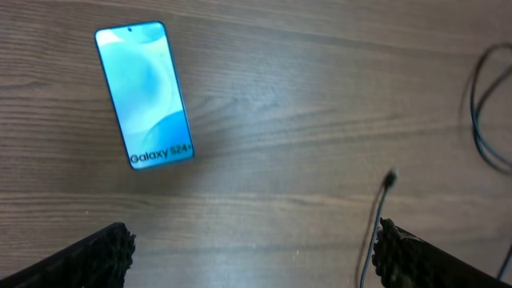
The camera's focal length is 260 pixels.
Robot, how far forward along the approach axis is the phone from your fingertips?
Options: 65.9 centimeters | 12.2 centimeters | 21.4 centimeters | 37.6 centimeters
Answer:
21.4 centimeters
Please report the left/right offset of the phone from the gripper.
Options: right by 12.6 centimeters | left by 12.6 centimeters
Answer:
left by 12.6 centimeters
